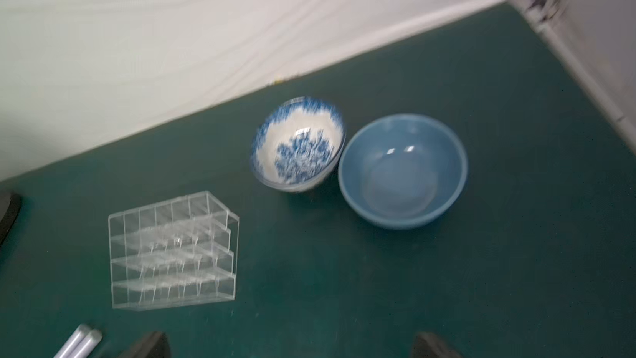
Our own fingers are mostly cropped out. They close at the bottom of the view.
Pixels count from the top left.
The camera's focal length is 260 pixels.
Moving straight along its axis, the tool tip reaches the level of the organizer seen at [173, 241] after 9.5 inches.
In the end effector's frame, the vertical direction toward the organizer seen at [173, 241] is down.
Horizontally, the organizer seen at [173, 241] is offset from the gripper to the left.
